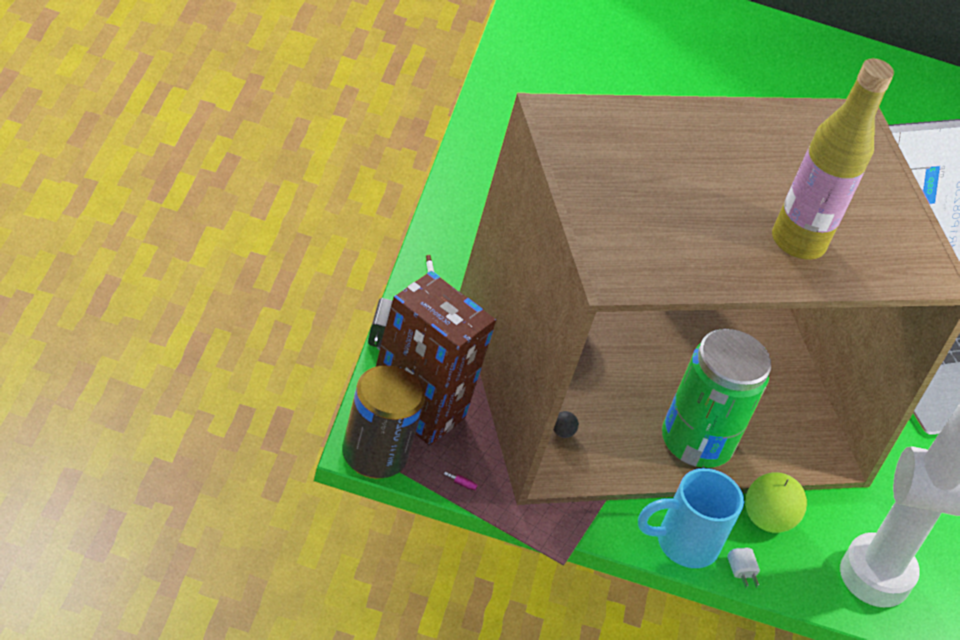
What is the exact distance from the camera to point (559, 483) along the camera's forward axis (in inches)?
81.07

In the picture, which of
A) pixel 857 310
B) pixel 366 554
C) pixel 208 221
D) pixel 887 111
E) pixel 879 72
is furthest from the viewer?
pixel 208 221

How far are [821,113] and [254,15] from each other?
2132 mm

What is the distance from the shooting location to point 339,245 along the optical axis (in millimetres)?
3576

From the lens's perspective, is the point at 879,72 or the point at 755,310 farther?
the point at 755,310

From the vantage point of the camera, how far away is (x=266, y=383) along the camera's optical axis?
10.831 ft

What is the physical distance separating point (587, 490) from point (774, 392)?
0.995 feet

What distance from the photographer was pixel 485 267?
2.131 m

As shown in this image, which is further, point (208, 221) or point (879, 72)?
point (208, 221)

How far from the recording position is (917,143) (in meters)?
2.332

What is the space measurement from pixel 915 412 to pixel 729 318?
0.824 ft

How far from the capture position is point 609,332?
2.236 metres

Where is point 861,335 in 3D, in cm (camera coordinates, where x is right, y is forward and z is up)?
(44.3, 215.8, -1.8)

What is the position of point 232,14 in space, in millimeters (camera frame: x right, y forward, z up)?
(-530, 3986, 655)

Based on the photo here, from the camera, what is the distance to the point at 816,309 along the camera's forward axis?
2264 mm

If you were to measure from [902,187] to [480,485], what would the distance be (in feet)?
1.859

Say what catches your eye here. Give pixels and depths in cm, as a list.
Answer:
- bottle (832,168): 183.5 cm
- plug (463,481): 203.3 cm

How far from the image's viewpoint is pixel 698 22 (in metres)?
2.730
